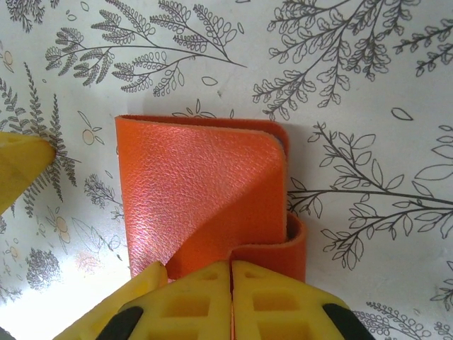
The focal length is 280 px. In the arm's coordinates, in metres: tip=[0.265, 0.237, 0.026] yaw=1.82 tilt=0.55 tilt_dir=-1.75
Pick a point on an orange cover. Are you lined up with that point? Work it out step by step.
Orange cover: pixel (203, 180)
Going straight down, the gripper lands at: (251, 253)
Gap right in the image ≈ -0.011 m
Gap up in the image ≈ 0.032 m
Image right, in the arm's axes = (cos(yaw), sin(yaw)) = (cos(1.82), sin(1.82)) = (-0.247, 0.969)
Image up, in the arm's axes = (-sin(yaw), cos(yaw)) = (-0.969, -0.247)
Move = gap right × image right + gap up × image up = -0.011 × (-0.247, 0.969) + 0.032 × (-0.969, -0.247) = (-0.028, -0.019) m
Target = tip + move = (0.265, 0.237) + (-0.028, -0.019) = (0.237, 0.218) m
Distance to move = √((-0.028)² + (-0.019)²) = 0.034 m
Lined up (within 0.02 m)? 0.034 ≥ 0.02, so no
